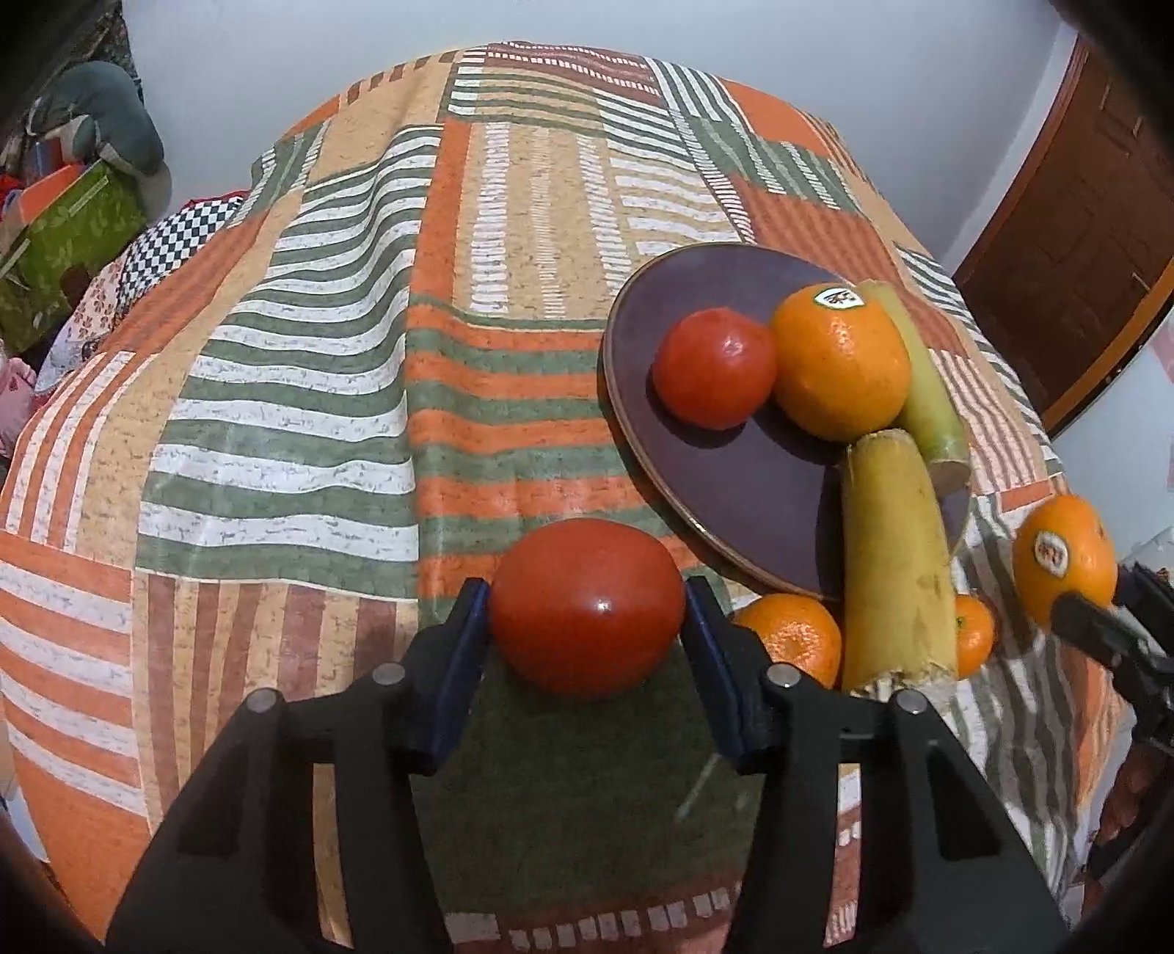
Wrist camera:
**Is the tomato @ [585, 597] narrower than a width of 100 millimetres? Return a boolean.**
True

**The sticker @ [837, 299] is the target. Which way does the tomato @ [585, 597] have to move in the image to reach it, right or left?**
Right.

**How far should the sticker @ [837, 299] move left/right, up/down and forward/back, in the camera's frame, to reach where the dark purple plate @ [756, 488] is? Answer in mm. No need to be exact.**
Left: 32 millimetres, down: 72 millimetres and forward: 18 millimetres.

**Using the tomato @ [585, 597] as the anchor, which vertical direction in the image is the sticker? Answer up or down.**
Up.

